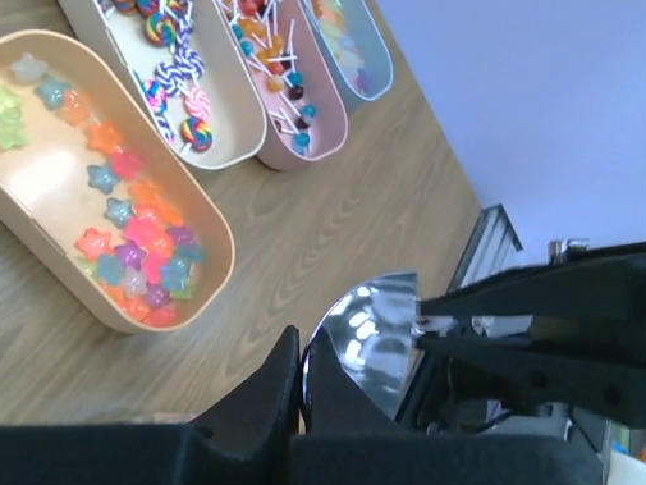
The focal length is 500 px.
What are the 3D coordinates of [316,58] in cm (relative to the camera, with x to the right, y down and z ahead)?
(-0.6, -17.2, 47.8)

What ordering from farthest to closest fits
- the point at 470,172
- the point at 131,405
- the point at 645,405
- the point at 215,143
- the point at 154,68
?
the point at 470,172 → the point at 215,143 → the point at 154,68 → the point at 131,405 → the point at 645,405

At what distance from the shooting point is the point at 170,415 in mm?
340

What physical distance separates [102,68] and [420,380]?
0.440 metres

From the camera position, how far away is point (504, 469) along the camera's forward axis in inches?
1.20

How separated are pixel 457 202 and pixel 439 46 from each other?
8.29 inches

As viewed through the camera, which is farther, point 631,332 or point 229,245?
point 229,245

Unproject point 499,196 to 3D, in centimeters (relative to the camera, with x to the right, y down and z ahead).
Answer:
(27.3, -7.1, 77.7)

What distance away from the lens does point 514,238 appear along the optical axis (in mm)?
818

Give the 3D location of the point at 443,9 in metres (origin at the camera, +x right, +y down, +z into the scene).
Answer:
(0.154, -0.297, 0.654)

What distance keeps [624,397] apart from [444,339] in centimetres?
7.6

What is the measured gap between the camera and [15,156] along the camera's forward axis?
0.302 meters

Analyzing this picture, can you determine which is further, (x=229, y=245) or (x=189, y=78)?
(x=189, y=78)

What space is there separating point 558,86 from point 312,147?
36.4 centimetres

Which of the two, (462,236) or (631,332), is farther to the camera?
(462,236)

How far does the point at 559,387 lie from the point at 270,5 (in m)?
0.408

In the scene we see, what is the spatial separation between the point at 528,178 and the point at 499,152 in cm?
5.9

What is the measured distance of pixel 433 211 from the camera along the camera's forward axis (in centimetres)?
65.9

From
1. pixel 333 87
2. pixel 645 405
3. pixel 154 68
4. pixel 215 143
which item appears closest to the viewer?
pixel 645 405

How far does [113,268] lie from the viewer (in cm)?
32.7

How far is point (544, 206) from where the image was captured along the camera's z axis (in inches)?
29.75

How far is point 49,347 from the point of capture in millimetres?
298

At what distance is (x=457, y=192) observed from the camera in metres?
0.717
